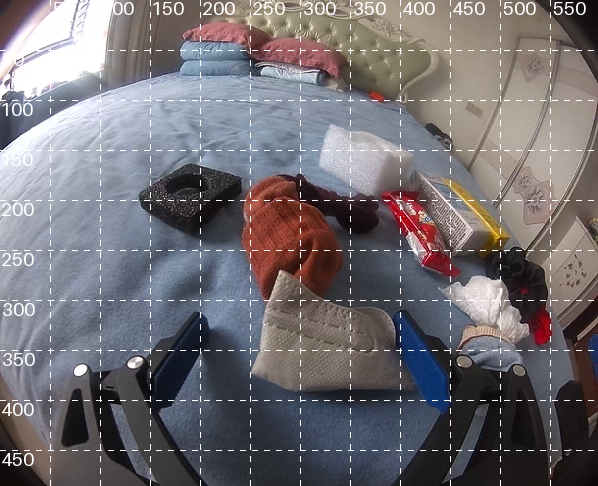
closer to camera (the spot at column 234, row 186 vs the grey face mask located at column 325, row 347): The grey face mask located at column 325, row 347.
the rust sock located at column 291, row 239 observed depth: 104 millimeters.
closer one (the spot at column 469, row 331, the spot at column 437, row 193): The spot at column 469, row 331.
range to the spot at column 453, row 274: 161 millimeters.
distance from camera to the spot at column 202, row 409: 79 millimeters.
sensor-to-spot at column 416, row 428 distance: 84 millimeters.
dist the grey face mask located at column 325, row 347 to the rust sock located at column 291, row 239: 50 millimeters.
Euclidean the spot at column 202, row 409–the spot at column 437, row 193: 271 millimeters.
